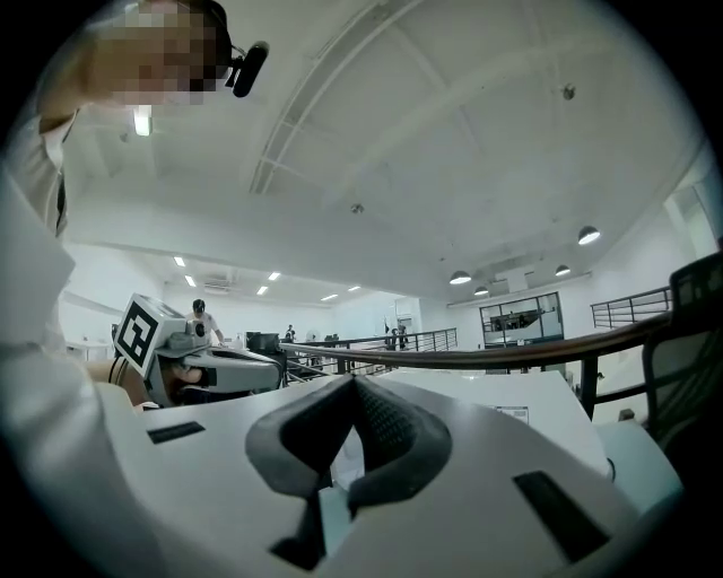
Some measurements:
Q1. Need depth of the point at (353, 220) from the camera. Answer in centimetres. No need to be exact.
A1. 345 cm or so.

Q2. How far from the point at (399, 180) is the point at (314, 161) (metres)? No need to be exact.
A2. It comes to 1.42 m.

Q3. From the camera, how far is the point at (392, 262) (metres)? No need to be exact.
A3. 4.15 m or so.

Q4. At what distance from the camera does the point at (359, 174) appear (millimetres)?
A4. Around 2417 mm.

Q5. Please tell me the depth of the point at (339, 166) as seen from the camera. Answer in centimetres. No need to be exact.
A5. That's 227 cm.

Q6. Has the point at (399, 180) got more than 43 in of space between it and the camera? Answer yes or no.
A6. yes

